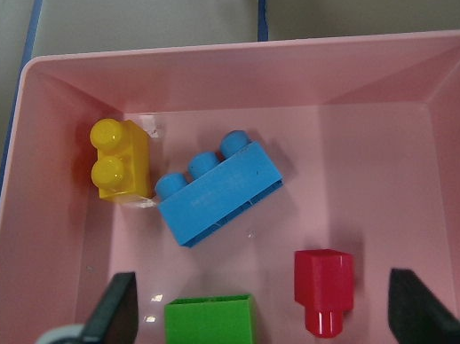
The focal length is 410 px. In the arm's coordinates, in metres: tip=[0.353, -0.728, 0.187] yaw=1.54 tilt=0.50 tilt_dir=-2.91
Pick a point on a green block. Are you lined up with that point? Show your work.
Green block: at (213, 319)
Where the gripper would land: (280, 284)
Offset right in the image ≈ -0.048 m
Offset up in the image ≈ -0.023 m
Image right, in the arm's axes = (cos(yaw), sin(yaw)) = (cos(1.54), sin(1.54)) = (0.031, 1.000)
Image up, in the arm's axes = (-sin(yaw), cos(yaw)) = (-1.000, 0.031)
Move = offset right × image right + offset up × image up = -0.048 × (0.031, 1.000) + (-0.023) × (-1.000, 0.031) = (0.022, -0.049) m
New position = tip + move = (0.353, -0.728) + (0.022, -0.049) = (0.375, -0.777) m
Distance to move = √(0.022² + (-0.049)²) = 0.054 m
Lined up (within 0.02 m)? 0.054 ≥ 0.02, so no
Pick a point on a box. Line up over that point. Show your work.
Box: at (383, 130)
Where the gripper would land: (280, 284)
Offset right in the image ≈ 0.095 m
Offset up in the image ≈ 0.121 m
Image right, in the arm's axes = (cos(yaw), sin(yaw)) = (cos(1.54), sin(1.54)) = (0.031, 1.000)
Image up, in the arm's axes = (-sin(yaw), cos(yaw)) = (-1.000, 0.031)
Move = offset right × image right + offset up × image up = 0.095 × (0.031, 1.000) + 0.121 × (-1.000, 0.031) = (-0.118, 0.099) m
New position = tip + move = (0.353, -0.728) + (-0.118, 0.099) = (0.235, -0.629) m
Distance to move = √((-0.118)² + 0.099²) = 0.154 m
Already lined up (within 0.02 m)? 0.154 ≥ 0.02, so no
